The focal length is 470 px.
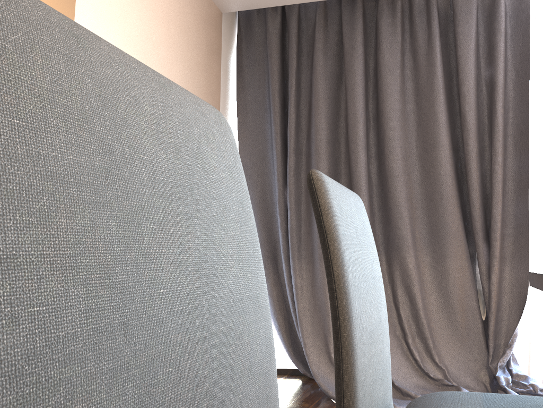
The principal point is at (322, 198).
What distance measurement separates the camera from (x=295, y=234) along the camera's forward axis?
310 centimetres

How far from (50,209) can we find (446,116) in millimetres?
3025

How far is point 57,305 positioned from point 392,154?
9.57ft

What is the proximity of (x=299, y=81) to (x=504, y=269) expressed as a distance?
1.88m

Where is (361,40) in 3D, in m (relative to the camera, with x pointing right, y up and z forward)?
(0.27, 1.09, 3.20)

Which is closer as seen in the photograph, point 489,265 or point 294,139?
point 489,265

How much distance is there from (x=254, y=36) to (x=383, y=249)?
1.83m

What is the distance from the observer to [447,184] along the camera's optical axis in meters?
3.01

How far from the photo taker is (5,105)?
0.24 metres

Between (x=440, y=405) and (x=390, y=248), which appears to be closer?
(x=440, y=405)

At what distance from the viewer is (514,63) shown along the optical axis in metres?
3.08

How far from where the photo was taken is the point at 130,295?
29cm

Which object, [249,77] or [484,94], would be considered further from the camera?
[249,77]

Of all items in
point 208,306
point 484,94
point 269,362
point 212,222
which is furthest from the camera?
point 484,94

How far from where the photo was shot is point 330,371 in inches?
110

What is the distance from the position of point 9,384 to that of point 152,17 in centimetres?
251

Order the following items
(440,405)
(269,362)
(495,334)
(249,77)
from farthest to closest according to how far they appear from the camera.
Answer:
(249,77), (495,334), (440,405), (269,362)

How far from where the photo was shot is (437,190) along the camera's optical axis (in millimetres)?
3018

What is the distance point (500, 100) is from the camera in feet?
9.78

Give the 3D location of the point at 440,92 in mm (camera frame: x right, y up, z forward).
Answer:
(776, 702, 3062)

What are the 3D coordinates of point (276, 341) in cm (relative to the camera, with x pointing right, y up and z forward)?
(-34, -103, 339)

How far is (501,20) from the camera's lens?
304cm

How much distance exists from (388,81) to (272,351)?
2867mm
